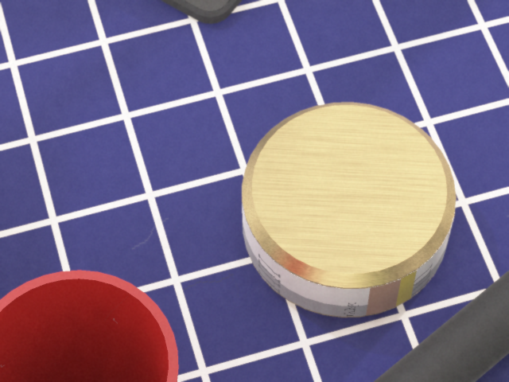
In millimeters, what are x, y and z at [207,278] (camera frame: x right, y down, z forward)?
(-19, 36, 557)

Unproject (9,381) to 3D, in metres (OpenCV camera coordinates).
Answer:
(-0.081, 0.063, 0.453)

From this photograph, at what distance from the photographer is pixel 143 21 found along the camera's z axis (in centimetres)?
62.3

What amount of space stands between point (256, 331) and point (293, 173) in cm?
6.5

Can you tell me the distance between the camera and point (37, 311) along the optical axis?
443 millimetres

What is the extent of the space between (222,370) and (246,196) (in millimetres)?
69

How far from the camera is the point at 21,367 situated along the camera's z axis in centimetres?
45.7

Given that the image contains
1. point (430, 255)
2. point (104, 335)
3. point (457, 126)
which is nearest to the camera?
point (104, 335)

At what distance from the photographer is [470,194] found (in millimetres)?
576

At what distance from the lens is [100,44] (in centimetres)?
61.6

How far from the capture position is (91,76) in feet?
1.994

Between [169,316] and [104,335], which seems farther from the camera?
[169,316]

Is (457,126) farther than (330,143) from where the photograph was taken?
Yes

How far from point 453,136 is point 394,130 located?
0.162 feet

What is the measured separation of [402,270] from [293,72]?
4.95 inches

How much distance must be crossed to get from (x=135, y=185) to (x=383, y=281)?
0.398 ft

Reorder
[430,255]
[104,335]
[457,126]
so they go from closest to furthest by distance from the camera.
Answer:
1. [104,335]
2. [430,255]
3. [457,126]

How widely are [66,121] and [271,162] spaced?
0.344 ft

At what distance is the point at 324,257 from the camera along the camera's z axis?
0.522m

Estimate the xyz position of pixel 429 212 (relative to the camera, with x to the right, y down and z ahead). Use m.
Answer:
(0.068, 0.008, 0.532)

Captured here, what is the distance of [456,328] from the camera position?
0.519m

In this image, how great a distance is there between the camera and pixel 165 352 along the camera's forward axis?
0.429 meters
